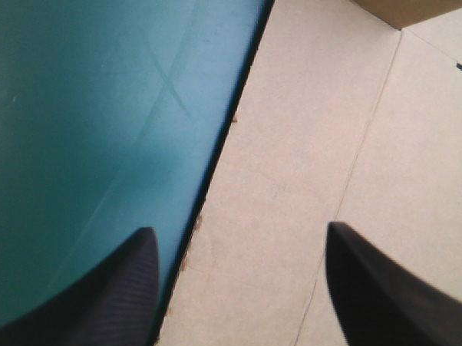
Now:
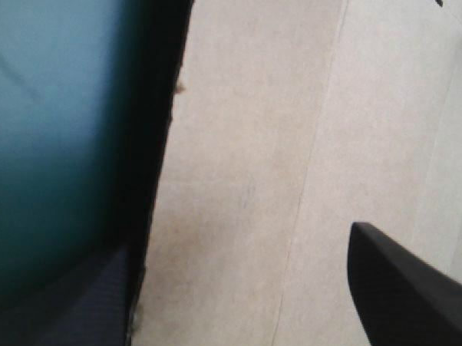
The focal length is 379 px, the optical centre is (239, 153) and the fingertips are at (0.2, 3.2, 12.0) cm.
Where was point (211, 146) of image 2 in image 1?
[252, 152]
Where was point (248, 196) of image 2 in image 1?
[278, 191]
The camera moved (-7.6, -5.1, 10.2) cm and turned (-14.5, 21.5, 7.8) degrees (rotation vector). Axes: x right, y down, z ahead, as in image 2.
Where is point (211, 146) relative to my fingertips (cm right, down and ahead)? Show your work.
Match in image 1: (252, 152)
Lens distortion: small
Corrected for the turn = (252, 152) rotated by (14.5, -21.5, -7.8) degrees = (95, 58)
Shift in x = 95 - 211 = -116 px
Pixels from centre = 95 - 239 = -144 px
Depth = (focal length * move right - pixels from centre * move ahead) / shift = (379 * (-7.6) - (-144) * 10.2) / (-116) = (-2880.4 - (-1468.8)) / (-116) = -1411.6 / (-116) = 12.2 cm
Right of the camera = (x - centre x) * depth / focal length = (211 - 239) * 12.2 / 379 = -0.9 cm
Down from the camera = (y - centre y) * depth / focal length = (146 - 153) * 12.2 / 379 = -0.2 cm
From the fingertips = (right, down, depth) - fingertips = (-0.9, -0.2, 12.2) - (0.2, 3.2, 12.0) = (-1.1, -3.4, 0.2) cm
Between the fingers? no
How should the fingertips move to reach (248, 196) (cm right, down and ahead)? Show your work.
Match in image 1: (278, 191)
Lens distortion: small
Corrected for the turn = (278, 191) rotated by (14.5, -21.5, -7.8) degrees = (131, 98)
Shift in x = 131 - 248 = -117 px
Pixels from centre = 131 - 239 = -108 px
Depth = (focal length * move right - pixels from centre * move ahead) / shift = (379 * (-7.6) - (-108) * 10.2) / (-117) = (-2880.4 - (-1101.6)) / (-117) = -1778.8 / (-117) = 15.2 cm
Right of the camera = (x - centre x) * depth / focal length = (248 - 239) * 15.2 / 379 = 0.4 cm
Down from the camera = (y - centre y) * depth / focal length = (196 - 153) * 15.2 / 379 = 1.7 cm
From the fingertips = (right, down, depth) - fingertips = (0.4, 1.7, 15.2) - (0.2, 3.2, 12.0) = (0.2, -1.5, 3.2) cm
Between the fingers? no
